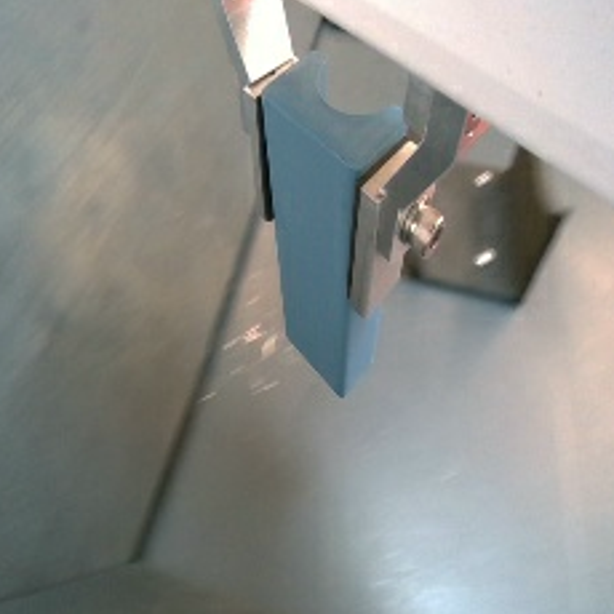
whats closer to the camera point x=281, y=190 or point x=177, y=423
Looking at point x=281, y=190 and point x=177, y=423, the camera sits closer to point x=281, y=190.
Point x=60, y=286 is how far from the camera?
The distance from the camera to point x=60, y=286 is 0.235 m.
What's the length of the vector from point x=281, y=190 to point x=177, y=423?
distance from point x=281, y=190 to point x=177, y=423 is roughly 0.171 m
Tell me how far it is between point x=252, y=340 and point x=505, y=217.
A straight line from point x=252, y=340 to point x=505, y=217 would be 0.234 m long.
